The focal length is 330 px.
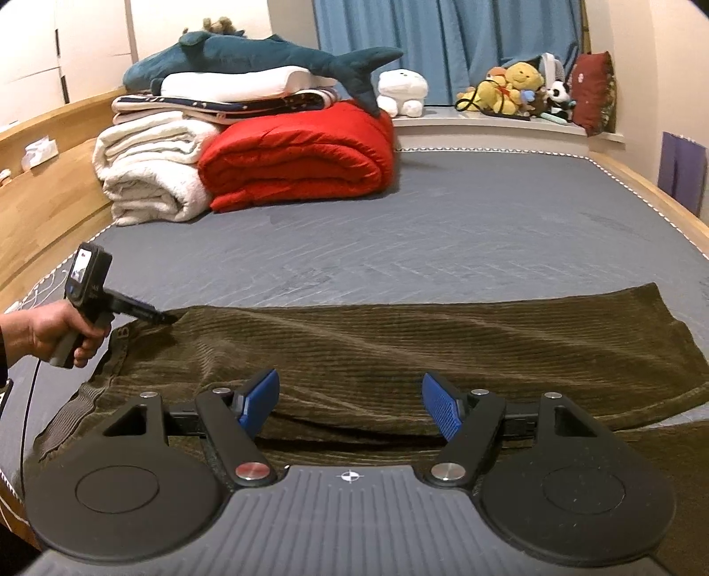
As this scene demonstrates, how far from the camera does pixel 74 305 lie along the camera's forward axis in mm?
329

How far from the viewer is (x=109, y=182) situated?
3.186 feet

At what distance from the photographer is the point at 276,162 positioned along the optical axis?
84.6cm

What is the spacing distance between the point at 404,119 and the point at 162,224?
3.337ft

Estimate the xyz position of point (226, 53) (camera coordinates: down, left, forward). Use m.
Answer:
(-0.849, 0.444, 0.844)

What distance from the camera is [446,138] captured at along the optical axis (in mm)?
1209

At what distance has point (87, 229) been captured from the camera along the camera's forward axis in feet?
3.31

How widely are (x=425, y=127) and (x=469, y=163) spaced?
0.28 metres

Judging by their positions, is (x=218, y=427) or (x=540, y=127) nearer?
(x=218, y=427)

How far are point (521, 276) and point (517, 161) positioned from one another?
2.578ft

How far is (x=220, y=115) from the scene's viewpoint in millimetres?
893

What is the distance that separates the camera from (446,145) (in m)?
1.22

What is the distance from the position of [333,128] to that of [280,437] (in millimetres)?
769

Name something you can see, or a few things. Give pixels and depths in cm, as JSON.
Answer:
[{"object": "plush shark", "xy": [266, 58], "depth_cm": 85.2}, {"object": "rolled red duvet", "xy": [301, 164], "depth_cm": 84.7}, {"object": "folded white blanket", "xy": [151, 177], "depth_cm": 90.8}, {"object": "mattress", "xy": [443, 231], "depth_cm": 66.8}]

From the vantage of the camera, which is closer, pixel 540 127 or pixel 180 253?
pixel 180 253

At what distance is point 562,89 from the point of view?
1042 millimetres

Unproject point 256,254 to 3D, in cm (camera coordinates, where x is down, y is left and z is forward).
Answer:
(-9.9, 21.9, 70.5)

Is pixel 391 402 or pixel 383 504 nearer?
pixel 383 504
